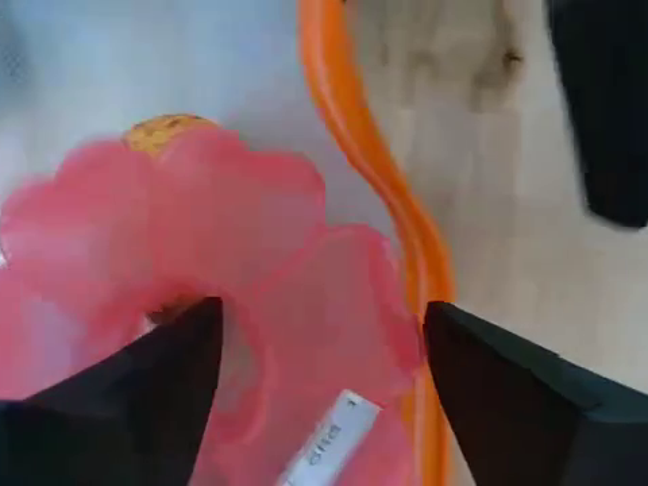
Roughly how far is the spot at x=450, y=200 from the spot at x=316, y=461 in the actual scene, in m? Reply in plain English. Measured in 3D, the distance from the spot at x=450, y=200 to the spot at x=316, y=461 is 0.099 metres.
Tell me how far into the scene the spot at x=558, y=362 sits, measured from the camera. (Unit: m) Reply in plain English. The distance from the camera to the spot at x=558, y=362 is 0.076 metres.
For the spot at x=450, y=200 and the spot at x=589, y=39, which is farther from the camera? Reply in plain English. Seen from the camera, of the spot at x=450, y=200 and the spot at x=589, y=39 the further one is the spot at x=450, y=200.
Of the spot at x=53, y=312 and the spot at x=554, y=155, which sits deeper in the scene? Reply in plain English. Out of the spot at x=53, y=312 and the spot at x=554, y=155, the one further from the camera is the spot at x=554, y=155.
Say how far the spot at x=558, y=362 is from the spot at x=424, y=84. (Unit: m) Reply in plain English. The spot at x=424, y=84 lies at a distance from the spot at x=558, y=362 of about 0.128 metres.
